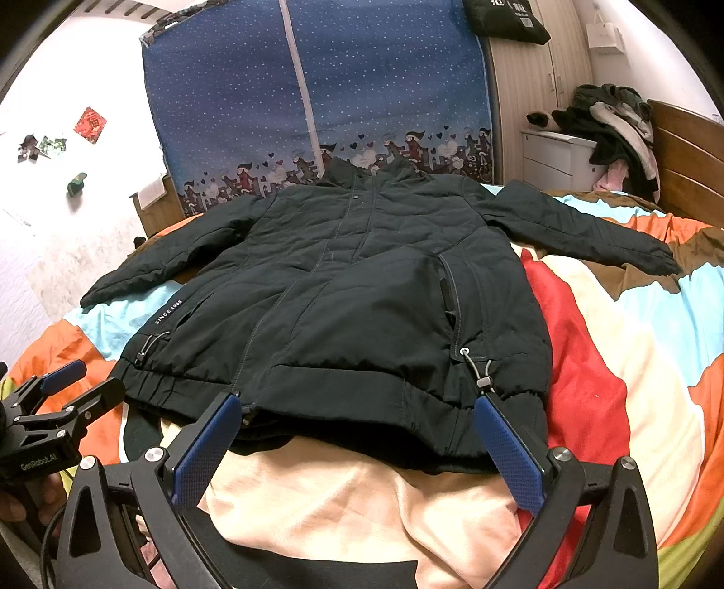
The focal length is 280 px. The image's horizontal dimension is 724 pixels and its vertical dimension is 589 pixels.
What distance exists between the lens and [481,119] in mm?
933

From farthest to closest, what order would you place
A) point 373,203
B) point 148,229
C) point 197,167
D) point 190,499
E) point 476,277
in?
point 148,229 > point 197,167 > point 373,203 > point 476,277 > point 190,499

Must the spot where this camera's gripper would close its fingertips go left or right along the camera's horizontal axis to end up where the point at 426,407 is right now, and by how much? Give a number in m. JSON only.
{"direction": "right", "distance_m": 0.042}

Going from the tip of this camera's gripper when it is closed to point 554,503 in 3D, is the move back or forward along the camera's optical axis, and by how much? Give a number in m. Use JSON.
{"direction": "back", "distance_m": 0.085}

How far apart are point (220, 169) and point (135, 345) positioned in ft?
3.613

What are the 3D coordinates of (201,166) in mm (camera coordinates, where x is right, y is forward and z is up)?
(-744, 1032, 704)

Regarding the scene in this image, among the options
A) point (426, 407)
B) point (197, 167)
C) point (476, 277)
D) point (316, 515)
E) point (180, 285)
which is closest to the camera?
point (316, 515)

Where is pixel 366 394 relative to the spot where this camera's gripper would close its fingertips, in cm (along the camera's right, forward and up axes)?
(0.4, 3.5, -1.1)

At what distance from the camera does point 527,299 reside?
0.237 meters

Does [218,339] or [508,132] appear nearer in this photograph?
[218,339]

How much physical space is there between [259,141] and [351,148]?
1.288 feet

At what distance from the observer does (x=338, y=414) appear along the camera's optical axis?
156mm

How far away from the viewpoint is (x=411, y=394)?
0.166m

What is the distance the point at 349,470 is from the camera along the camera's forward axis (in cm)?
15.4

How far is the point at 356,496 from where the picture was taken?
143 mm

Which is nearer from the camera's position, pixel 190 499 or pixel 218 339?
pixel 190 499

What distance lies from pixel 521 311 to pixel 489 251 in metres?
0.143

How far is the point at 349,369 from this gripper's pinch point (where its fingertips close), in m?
0.053

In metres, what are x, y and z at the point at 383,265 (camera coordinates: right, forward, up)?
(0.027, 0.299, 0.054)

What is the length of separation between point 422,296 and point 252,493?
0.694ft

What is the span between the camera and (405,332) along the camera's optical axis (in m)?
0.205

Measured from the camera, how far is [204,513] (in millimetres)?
146

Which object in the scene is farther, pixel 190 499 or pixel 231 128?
pixel 231 128

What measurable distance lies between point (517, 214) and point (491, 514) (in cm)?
44.3

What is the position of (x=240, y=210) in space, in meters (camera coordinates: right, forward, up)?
(-0.261, 0.548, 0.231)

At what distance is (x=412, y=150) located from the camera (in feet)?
3.276
